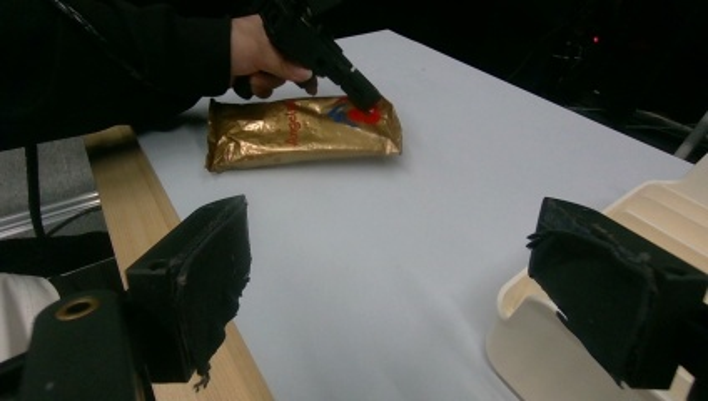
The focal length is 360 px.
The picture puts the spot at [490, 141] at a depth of 43 cm.
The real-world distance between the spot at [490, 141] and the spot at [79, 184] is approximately 145 cm.
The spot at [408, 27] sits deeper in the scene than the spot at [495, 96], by 87 cm.
